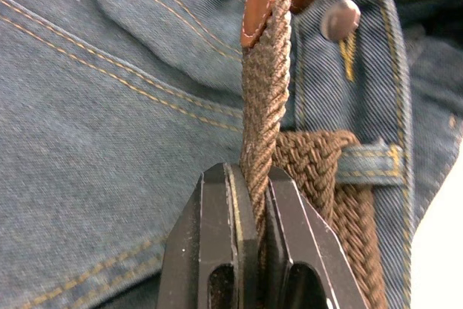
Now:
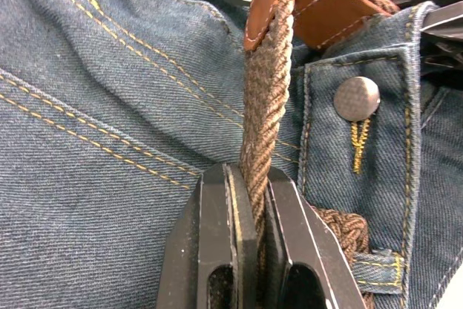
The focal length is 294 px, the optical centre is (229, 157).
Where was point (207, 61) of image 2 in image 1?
[210, 6]
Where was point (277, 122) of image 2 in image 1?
on the gripper
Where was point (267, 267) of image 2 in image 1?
on the gripper
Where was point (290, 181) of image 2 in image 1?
on the gripper
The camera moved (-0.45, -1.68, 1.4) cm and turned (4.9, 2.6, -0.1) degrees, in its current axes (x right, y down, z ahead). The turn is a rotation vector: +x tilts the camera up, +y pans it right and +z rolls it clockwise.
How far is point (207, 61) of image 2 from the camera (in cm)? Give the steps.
In image 1: (210, 6)
Lens distortion: small
With the camera's turn undone = (210, 6) rotated by (-4.9, -2.6, 0.1) degrees = (198, 36)
Disparity in y = 36 - 61 = -25 px
Pixels from centre = 36 - 157 = -121 px
Depth = (focal length * move down - pixels from centre * move ahead) / disparity = (294 * (-1.68) - (-121) * 1.4) / (-25) = (-493.92 - (-169.4)) / (-25) = -324.52 / (-25) = 13.0 cm
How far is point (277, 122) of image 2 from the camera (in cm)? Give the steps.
In image 1: it moves with the camera, so can't triangulate
Depth ≈ 6.9 cm
